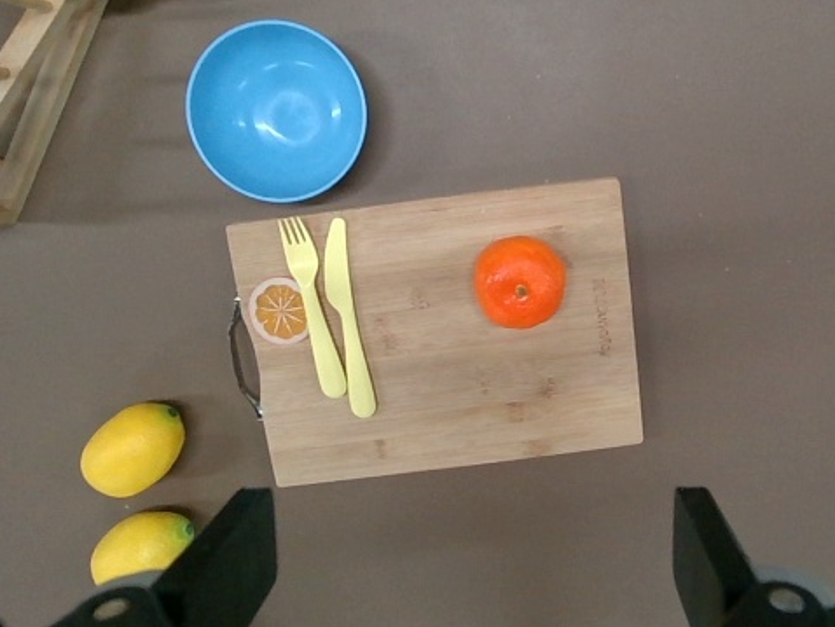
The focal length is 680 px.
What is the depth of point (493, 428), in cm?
59.3
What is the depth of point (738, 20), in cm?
55.6
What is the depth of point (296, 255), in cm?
55.7
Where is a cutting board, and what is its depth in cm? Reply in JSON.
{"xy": [472, 392], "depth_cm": 58.7}
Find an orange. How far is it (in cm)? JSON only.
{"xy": [519, 269], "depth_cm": 51.2}
